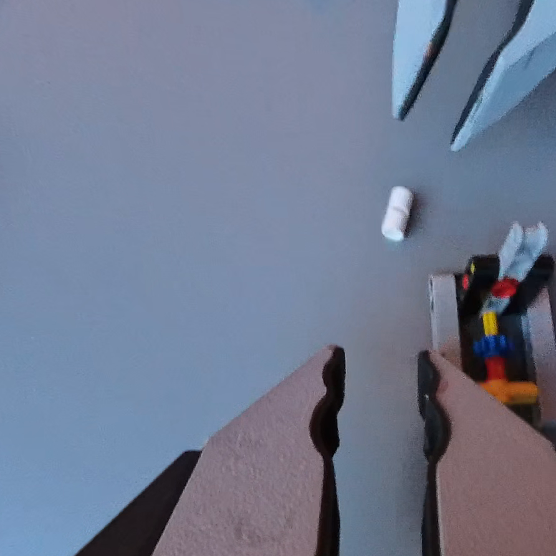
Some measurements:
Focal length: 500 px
Please compute the straight-line distance between the spot at pixel 537,180 and the spot at pixel 411,385. Use metres. Digits only.
0.092
Please compute the straight-line distance between the spot at pixel 11,133 and the spot at pixel 52,101. Use metres. Digits only.
0.018
Please compute the straight-line distance between the spot at pixel 196,520 and the spot at pixel 479,283. Use metres. Digits only.
0.109
Judge whether the spot at pixel 411,385 lies more than 0.36 meters away from the camera. (Y/N)
N
Let me know the depth of the spot at pixel 11,133. Use metres. Digits only.
0.218
What's the difference between how far the spot at pixel 52,101 is and how far the spot at pixel 479,283 is from the camera? Use metres. Digits only.
0.073
